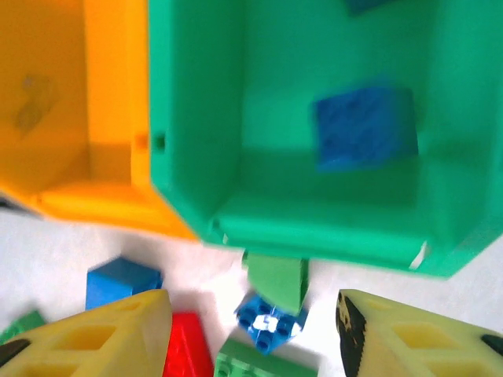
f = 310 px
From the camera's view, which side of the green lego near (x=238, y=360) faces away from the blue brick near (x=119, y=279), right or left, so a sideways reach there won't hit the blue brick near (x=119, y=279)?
right
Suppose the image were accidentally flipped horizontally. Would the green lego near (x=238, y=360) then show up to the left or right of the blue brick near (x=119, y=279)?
left
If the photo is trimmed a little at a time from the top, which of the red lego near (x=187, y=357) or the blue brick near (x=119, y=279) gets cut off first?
the blue brick
